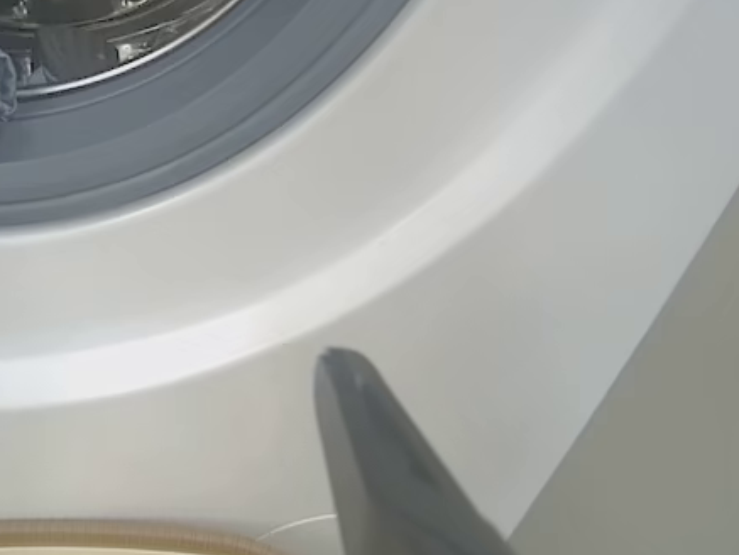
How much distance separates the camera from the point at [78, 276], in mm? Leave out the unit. 294
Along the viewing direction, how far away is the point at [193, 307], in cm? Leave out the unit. 31
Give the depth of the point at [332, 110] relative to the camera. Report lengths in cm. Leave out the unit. 28
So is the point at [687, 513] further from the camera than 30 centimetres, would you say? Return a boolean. True
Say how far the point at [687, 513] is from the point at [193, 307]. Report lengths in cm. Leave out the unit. 45
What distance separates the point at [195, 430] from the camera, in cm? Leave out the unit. 34
